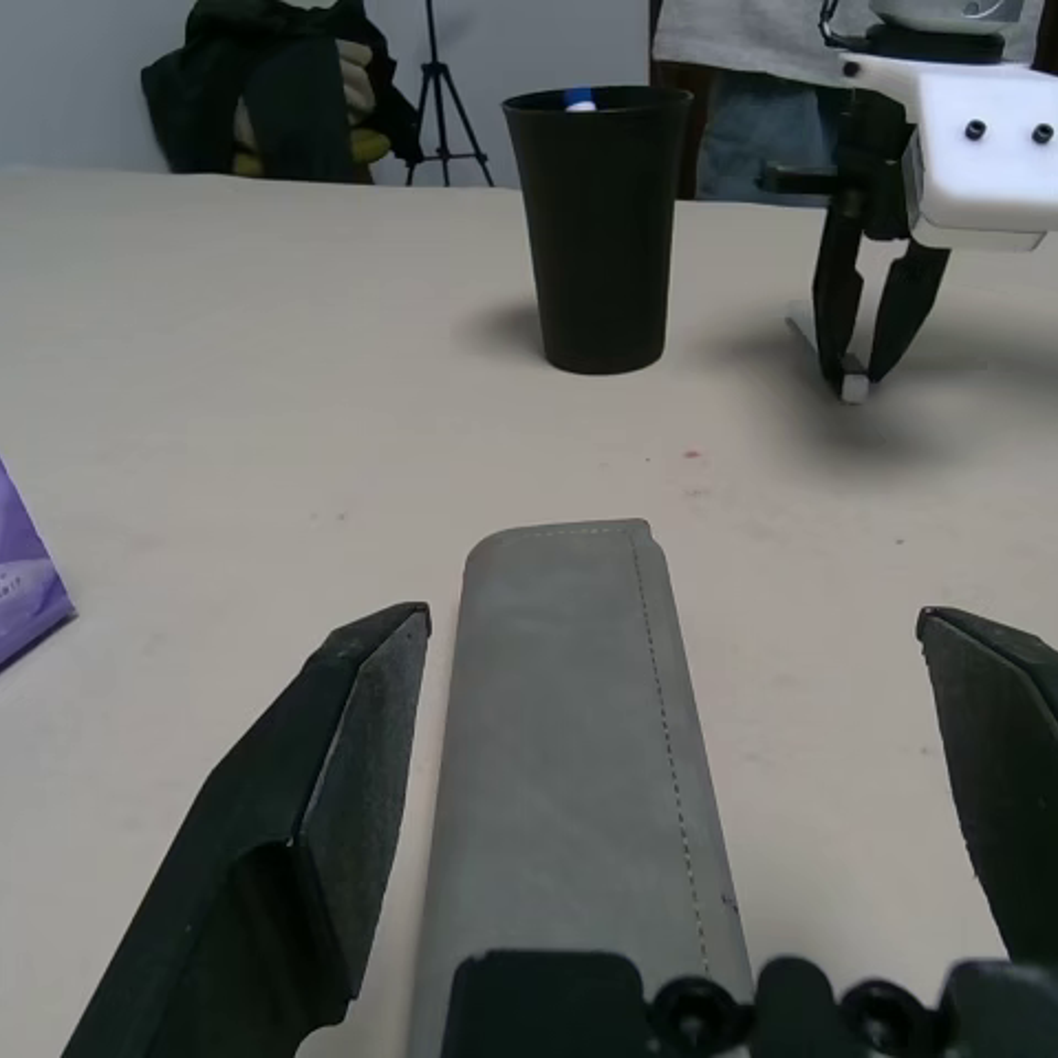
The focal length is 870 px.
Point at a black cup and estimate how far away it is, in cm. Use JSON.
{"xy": [598, 170], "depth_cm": 34.7}
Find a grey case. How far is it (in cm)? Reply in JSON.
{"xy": [578, 836], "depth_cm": 16.3}
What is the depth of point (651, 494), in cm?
31.5
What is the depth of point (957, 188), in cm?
23.9
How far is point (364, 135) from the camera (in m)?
1.633
